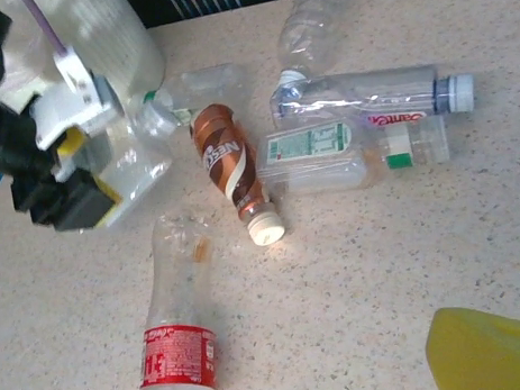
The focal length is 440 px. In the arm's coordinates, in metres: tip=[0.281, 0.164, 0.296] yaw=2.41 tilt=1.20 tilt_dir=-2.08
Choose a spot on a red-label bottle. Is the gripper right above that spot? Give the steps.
Red-label bottle: pixel (178, 350)
Where the gripper would land: below the picture
Gap right in the picture ≈ -0.150 m
Gap up in the picture ≈ 0.077 m
Picture right, in the arm's axes = (cos(yaw), sin(yaw)) = (cos(2.41), sin(2.41)) = (-0.744, 0.668)
Picture up, in the arm's axes = (-sin(yaw), cos(yaw)) = (-0.668, -0.744)
Move = gap right × picture right + gap up × picture up = -0.150 × (-0.744, 0.668) + 0.077 × (-0.668, -0.744) = (0.060, -0.157) m
Goal = tip + move = (0.281, 0.164) + (0.060, -0.157) = (0.341, 0.007) m
Length of the move = √(0.060² + (-0.157)²) = 0.168 m
Lined up (within 0.02 m)? 0.168 ≥ 0.02, so no
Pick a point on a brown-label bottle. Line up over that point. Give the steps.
Brown-label bottle: pixel (233, 161)
Where the gripper would land: below the picture
Gap right in the picture ≈ -0.093 m
Gap up in the picture ≈ 0.251 m
Picture right, in the arm's axes = (cos(yaw), sin(yaw)) = (cos(2.41), sin(2.41)) = (-0.744, 0.668)
Picture up, in the arm's axes = (-sin(yaw), cos(yaw)) = (-0.668, -0.744)
Move = gap right × picture right + gap up × picture up = -0.093 × (-0.744, 0.668) + 0.251 × (-0.668, -0.744) = (-0.098, -0.249) m
Goal = tip + move = (0.281, 0.164) + (-0.098, -0.249) = (0.183, -0.085) m
Length of the move = √((-0.098)² + (-0.249)²) = 0.268 m
Lined up before the move (within 0.02 m)? 0.268 ≥ 0.02, so no
